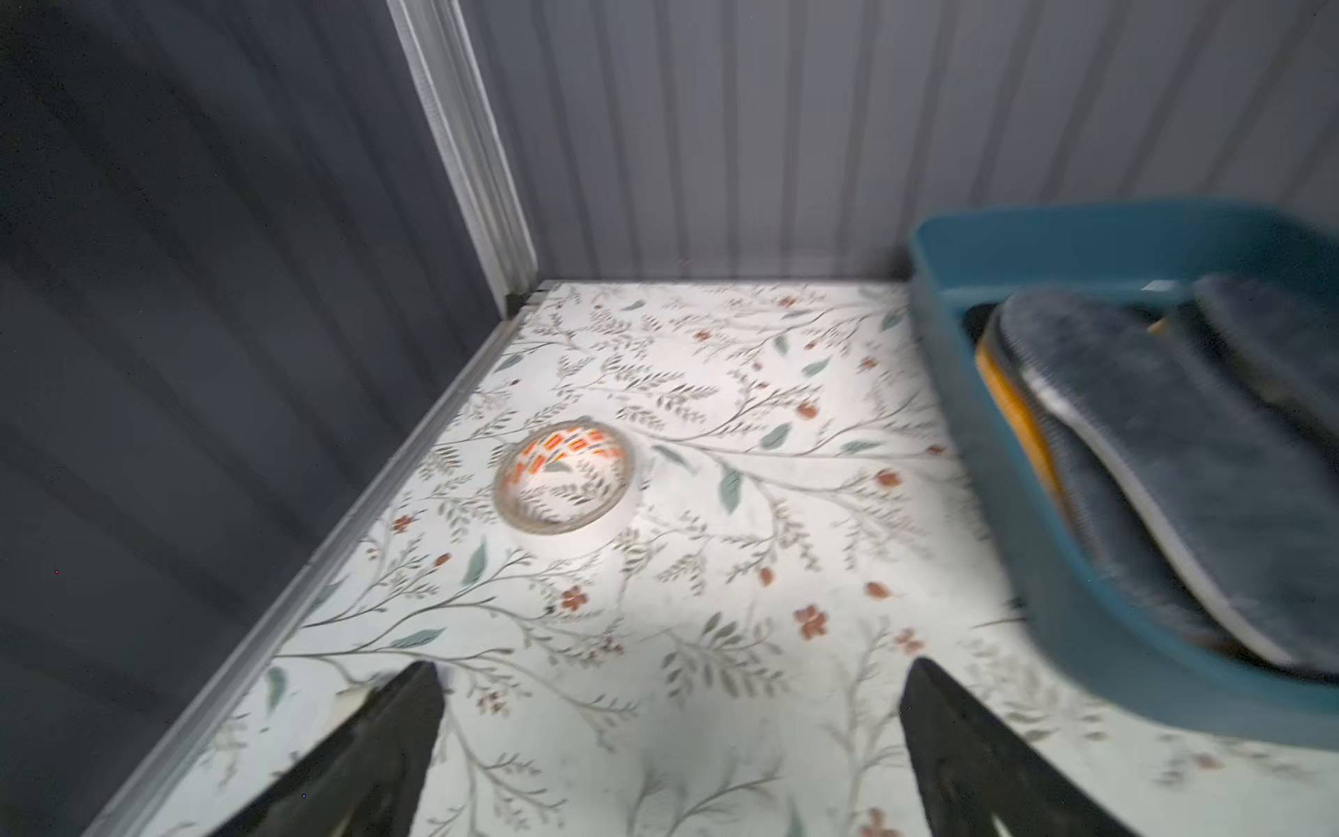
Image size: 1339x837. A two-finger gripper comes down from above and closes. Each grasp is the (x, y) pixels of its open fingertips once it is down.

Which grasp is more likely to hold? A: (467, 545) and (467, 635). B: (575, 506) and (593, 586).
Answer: B

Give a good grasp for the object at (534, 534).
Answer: [[487, 529], [538, 506]]

